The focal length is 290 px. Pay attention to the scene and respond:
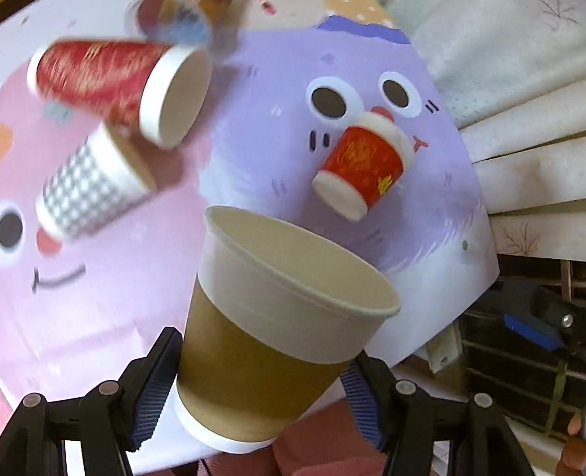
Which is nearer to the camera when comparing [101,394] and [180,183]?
[101,394]

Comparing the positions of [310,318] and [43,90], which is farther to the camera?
[43,90]

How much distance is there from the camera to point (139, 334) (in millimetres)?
220

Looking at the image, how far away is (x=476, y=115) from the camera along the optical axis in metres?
0.334

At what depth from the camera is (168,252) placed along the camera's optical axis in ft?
0.762

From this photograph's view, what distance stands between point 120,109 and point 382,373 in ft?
0.742

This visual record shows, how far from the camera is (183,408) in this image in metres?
0.096

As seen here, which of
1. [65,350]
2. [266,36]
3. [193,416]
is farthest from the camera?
[266,36]

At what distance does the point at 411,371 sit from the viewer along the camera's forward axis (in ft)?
2.748

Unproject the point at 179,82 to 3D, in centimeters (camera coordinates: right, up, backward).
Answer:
(-7.8, 11.4, -17.2)

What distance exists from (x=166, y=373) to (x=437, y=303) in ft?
1.053

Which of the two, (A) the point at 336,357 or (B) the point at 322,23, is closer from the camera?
(A) the point at 336,357

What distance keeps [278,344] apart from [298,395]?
0.025 meters

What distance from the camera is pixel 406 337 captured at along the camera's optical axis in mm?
300

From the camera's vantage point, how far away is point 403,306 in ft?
0.980

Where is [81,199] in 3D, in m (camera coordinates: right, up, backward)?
(-0.150, 0.030, -0.162)

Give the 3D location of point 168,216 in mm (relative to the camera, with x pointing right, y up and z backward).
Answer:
(-109, 20, -234)

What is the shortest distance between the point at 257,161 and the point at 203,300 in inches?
7.86

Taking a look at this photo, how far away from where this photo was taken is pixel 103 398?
0.060 m

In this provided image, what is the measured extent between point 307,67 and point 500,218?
1.112ft

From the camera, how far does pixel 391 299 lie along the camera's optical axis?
3.71 inches

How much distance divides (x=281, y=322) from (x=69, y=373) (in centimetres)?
27.2

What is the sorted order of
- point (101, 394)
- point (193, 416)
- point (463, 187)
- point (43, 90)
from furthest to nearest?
point (463, 187) → point (43, 90) → point (193, 416) → point (101, 394)
